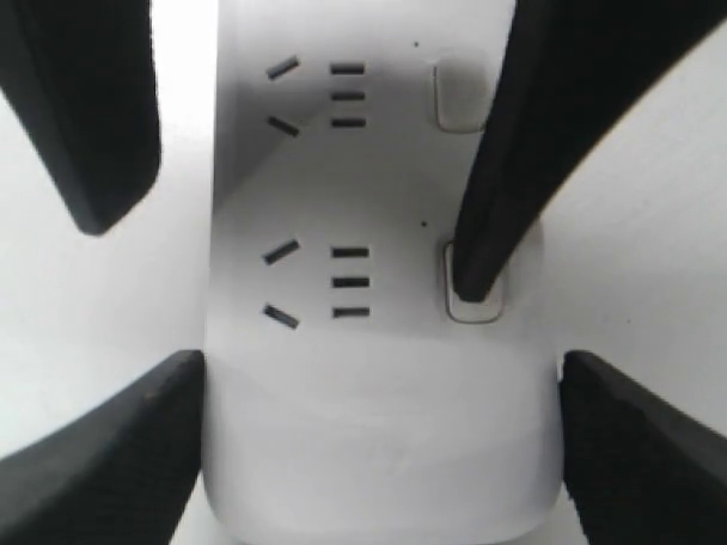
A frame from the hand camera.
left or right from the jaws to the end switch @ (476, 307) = right
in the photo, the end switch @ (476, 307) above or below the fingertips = above
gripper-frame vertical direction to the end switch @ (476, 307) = up
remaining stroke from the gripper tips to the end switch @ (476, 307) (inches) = 0.3
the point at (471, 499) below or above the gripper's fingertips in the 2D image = below
